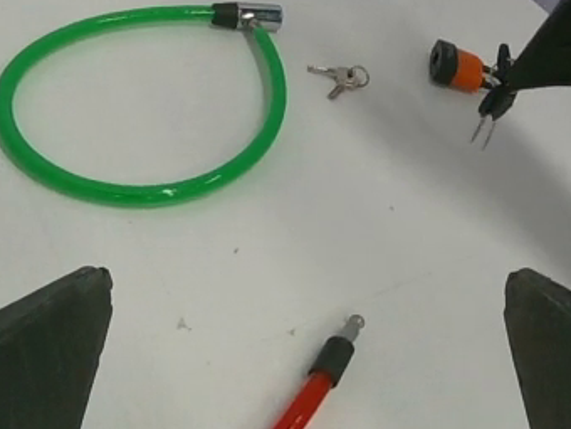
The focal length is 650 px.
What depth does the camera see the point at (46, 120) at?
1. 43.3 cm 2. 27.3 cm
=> 1
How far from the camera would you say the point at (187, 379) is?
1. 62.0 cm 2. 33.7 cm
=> 2
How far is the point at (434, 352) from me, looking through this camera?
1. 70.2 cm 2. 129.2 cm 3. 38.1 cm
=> 3
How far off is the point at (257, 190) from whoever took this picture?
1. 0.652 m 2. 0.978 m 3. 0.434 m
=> 3
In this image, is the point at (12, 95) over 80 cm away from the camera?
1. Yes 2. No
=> 2
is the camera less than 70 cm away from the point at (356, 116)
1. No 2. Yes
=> 2
